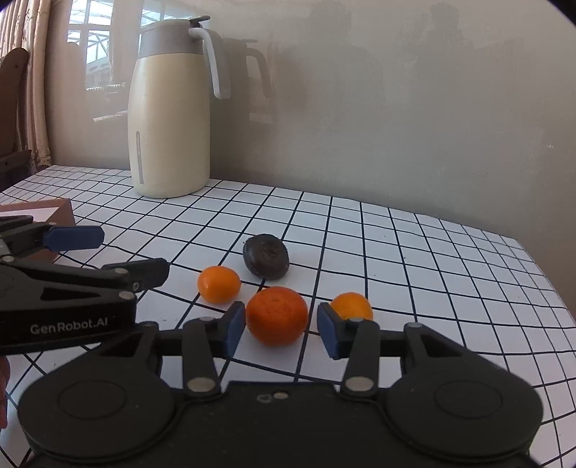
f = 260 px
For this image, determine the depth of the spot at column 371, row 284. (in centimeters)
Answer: Approx. 24.8 centimeters
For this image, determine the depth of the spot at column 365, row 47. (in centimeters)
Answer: Approx. 31.7 centimeters
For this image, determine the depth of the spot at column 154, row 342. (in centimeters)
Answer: Approx. 7.7 centimeters
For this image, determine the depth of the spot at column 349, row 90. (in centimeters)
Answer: Approx. 36.0 centimeters
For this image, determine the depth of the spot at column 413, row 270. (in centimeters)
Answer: Approx. 27.2 centimeters
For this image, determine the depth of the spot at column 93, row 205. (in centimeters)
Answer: Approx. 34.5 centimeters
